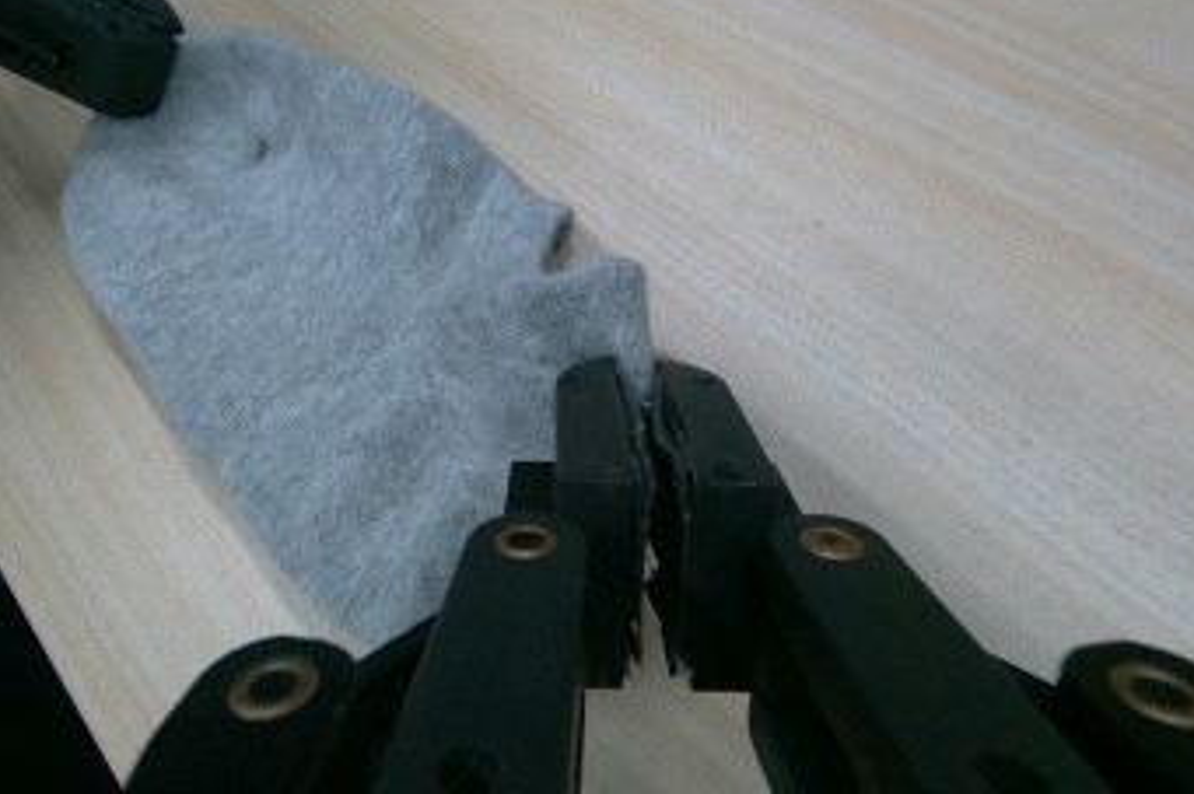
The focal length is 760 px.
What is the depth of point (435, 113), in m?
0.16
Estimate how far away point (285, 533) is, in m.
0.13
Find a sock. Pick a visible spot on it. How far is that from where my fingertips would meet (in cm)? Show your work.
Where the fingertips would meet: at (629, 432), depth ~ 11.2 cm
Sock: at (316, 246), depth ~ 16.6 cm
Ahead = object depth - fingertip depth = 16.6 - 11.2 = 5.4 cm
Right of the fingertips ~ -6.4 cm
Down from the fingertips ~ -3.7 cm
Distance = sqrt(ahead**2 + right**2 + down**2) = sqrt(5.4**2 + (-6.4)**2 + (-3.7)**2) = 9.2 cm
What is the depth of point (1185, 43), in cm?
15.3
